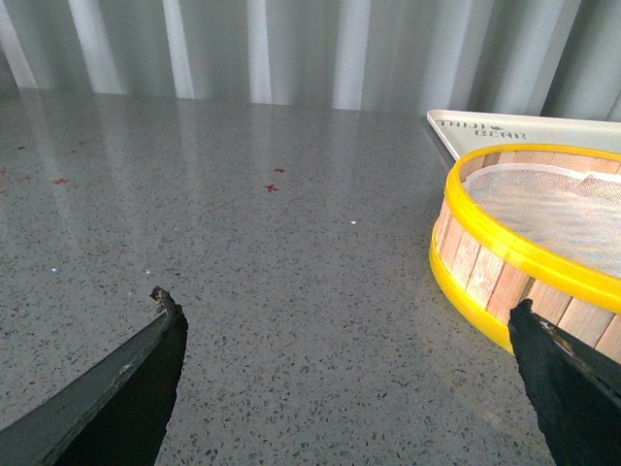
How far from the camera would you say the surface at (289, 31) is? 650mm
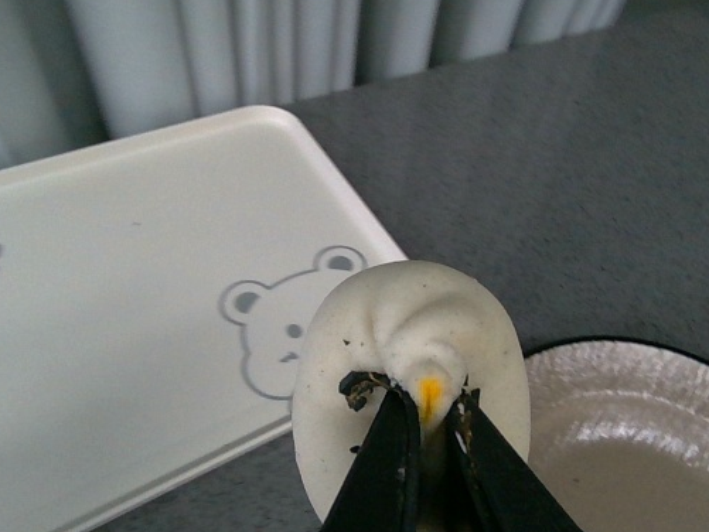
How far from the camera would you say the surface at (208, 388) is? 327mm
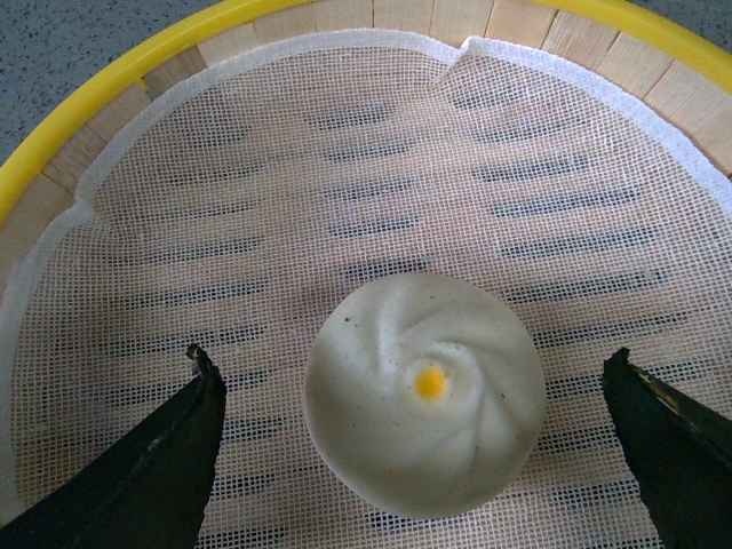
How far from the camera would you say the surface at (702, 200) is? 127mm
